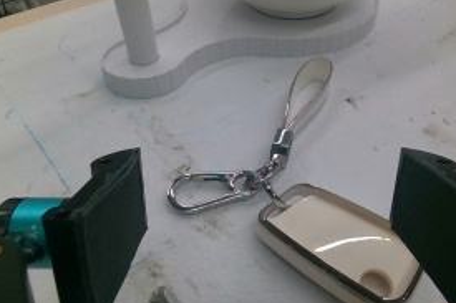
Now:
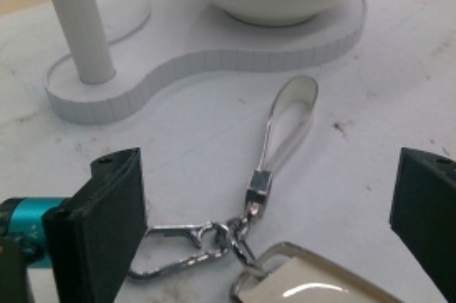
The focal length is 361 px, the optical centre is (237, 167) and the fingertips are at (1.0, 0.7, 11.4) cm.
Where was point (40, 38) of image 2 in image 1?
[92, 31]
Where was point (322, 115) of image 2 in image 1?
[336, 91]
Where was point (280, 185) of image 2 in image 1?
[300, 144]
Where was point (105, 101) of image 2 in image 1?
[152, 78]
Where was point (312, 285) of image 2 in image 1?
[325, 214]
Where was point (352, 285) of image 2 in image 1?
[356, 214]
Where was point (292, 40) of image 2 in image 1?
[310, 30]
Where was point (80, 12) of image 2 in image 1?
[135, 5]
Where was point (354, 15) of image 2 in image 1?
[366, 9]
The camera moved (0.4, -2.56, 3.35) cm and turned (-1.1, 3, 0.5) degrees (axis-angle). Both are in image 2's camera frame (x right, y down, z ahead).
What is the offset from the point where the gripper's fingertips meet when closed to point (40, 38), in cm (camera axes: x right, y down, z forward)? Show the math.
Match in image 1: (92, 31)
Lens distortion: small
Without the rotation = (92, 31) rotated by (1.1, -3, -0.5) degrees = (67, 21)
Shift in x = 67 - 40 = 27 px
Pixels from centre = 67 - 237 = -170 px
Depth = (focal length × move right - pixels from centre × move ahead) / shift = (361 × 0.4 - (-170) × 3.35) / 27 = (144.4 - (-569.5)) / 27 = 713.9 / 27 = 26.4 cm
Right of the camera = (x - centre x) × depth / focal length = (40 - 237) × 26.4 / 361 = -14.4 cm
Down from the camera = (y - centre y) × depth / focal length = (38 - 167) × 26.4 / 361 = -9.4 cm
Offset = (right, down, depth) - fingertips = (-14.4, -9.4, 26.4) - (1.0, 0.7, 11.4) = (-15.4, -10.1, 15.0) cm
Between the fingers? no
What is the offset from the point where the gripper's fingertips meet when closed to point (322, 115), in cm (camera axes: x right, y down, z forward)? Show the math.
Match in image 1: (336, 91)
Lens distortion: small
Without the rotation = (336, 91) rotated by (1.1, -3, -0.5) degrees = (316, 84)
Shift in y = 84 - 115 = -31 px
Pixels from centre = 84 - 167 = -83 px
Depth = (focal length × move down - pixels from centre × move ahead) / shift = (361 × (-2.56) - (-83) × 3.35) / (-31) = (-924.16 - (-278.05)) / (-31) = -646.11 / (-31) = 20.8 cm
Right of the camera = (x - centre x) × depth / focal length = (322 - 237) × 20.8 / 361 = 4.9 cm
Down from the camera = (y - centre y) × depth / focal length = (115 - 167) × 20.8 / 361 = -3.0 cm
Offset = (right, down, depth) - fingertips = (4.9, -3.0, 20.8) - (1.0, 0.7, 11.4) = (3.9, -3.7, 9.4) cm
Between the fingers? no
